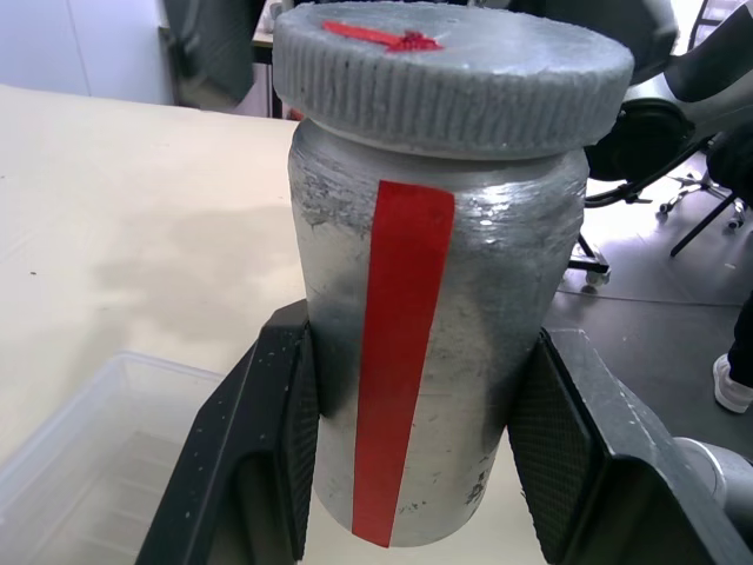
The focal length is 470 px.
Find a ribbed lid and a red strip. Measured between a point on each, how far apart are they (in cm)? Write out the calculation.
Ribbed lid: pixel (513, 112), depth: about 5.3 cm
Red strip: pixel (412, 232), depth: about 5.9 cm
Gap across the image: about 1.8 cm
Depth gap = 5.9 - 5.3 = 0.6 cm
Total distance = sqrt(gap across the image^2 + depth gap^2) = sqrt(1.8^2 + 0.6^2) = 1.9 cm
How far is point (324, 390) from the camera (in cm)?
8.3
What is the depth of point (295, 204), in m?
0.068
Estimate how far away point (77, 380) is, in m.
0.257
